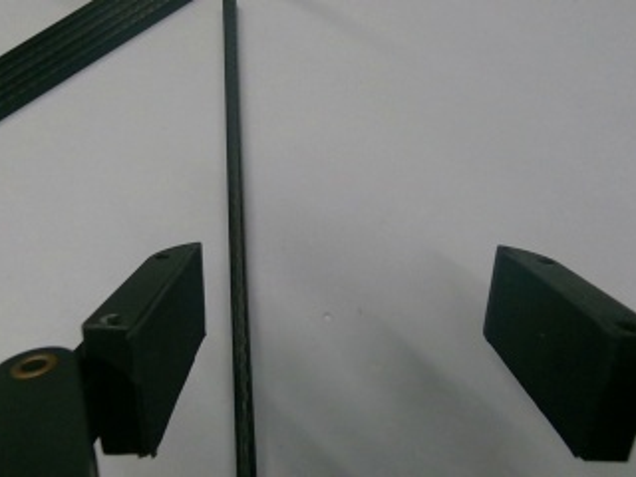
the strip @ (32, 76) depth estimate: 17.4 centimetres
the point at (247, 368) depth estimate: 12.3 centimetres
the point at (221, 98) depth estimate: 17.5 centimetres
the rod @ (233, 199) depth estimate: 15.0 centimetres
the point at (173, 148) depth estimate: 16.2 centimetres
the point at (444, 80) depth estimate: 18.1 centimetres
